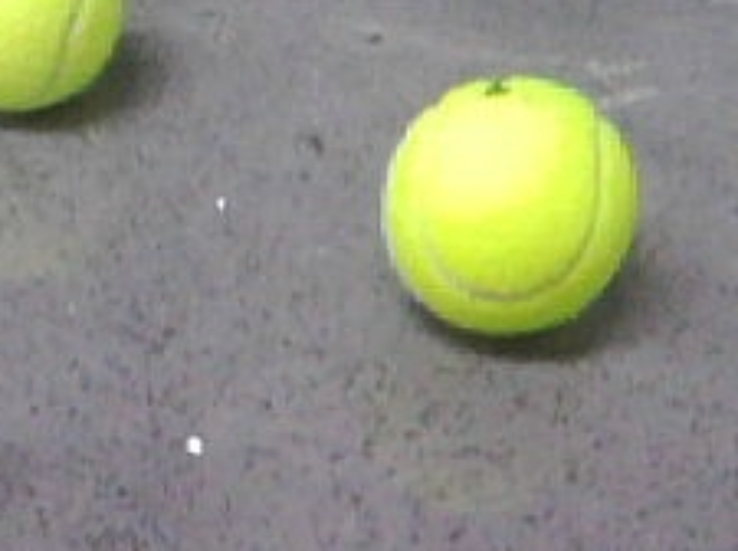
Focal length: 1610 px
**Question:** Relative to the Wilson tennis ball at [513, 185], is steering to the left a move away from or toward it?
(a) toward
(b) away from
**Answer:** (b)

**Question:** Stitching this image onto the left end of a panorama, would the Wilson tennis ball sit nearer the stitch line than the far edge?
(a) yes
(b) no
**Answer:** (a)

